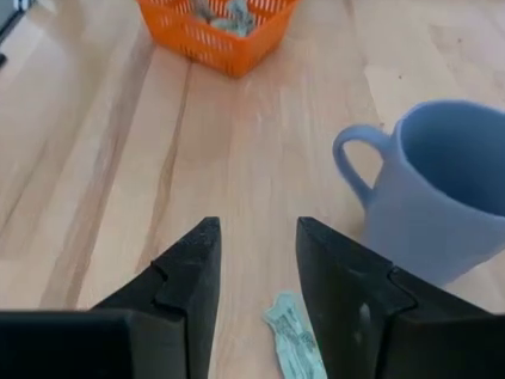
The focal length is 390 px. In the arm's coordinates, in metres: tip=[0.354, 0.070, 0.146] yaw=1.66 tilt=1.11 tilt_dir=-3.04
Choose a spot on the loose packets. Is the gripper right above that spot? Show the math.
Loose packets: pixel (296, 341)
Going straight down, the gripper lands: below the picture
Gap right in the picture: about 0.033 m
Gap up in the picture: about 0.019 m
Picture right, in the arm's axes = (cos(yaw), sin(yaw)) = (cos(1.66), sin(1.66)) = (-0.089, 0.996)
Picture up, in the arm's axes = (-sin(yaw), cos(yaw)) = (-0.996, -0.089)
Move = gap right * picture right + gap up * picture up = 0.033 * (-0.089, 0.996) + 0.019 * (-0.996, -0.089) = (-0.022, 0.031) m
Target = tip + move = (0.354, 0.070) + (-0.022, 0.031) = (0.332, 0.101) m
Length of the move = sqrt((-0.022)^2 + 0.031^2) = 0.038 m
Lined up (within 0.02 m)? 0.038 >= 0.02, so no
